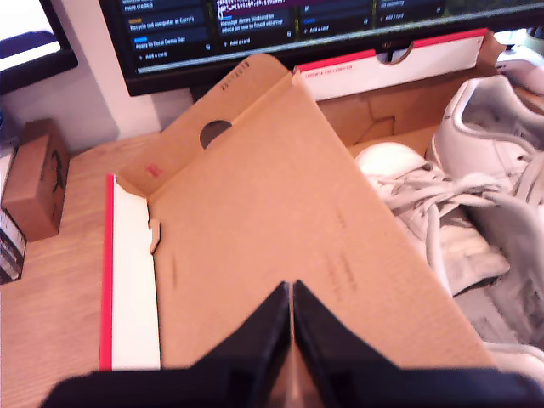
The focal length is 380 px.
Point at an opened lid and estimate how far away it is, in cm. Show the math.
Location: (280, 221)
Endpoints: (162, 353), (382, 202)
Span in the image = √((382 - 162)² + (353 - 202)²) = 267 px
True span ≈ 18.9 cm
Distance = focal length × true span / span in the image = 380 × 18.9 / 267 = 26.9 cm
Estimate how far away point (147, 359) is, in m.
0.269
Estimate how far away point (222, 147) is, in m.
0.374
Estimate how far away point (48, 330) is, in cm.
31.3
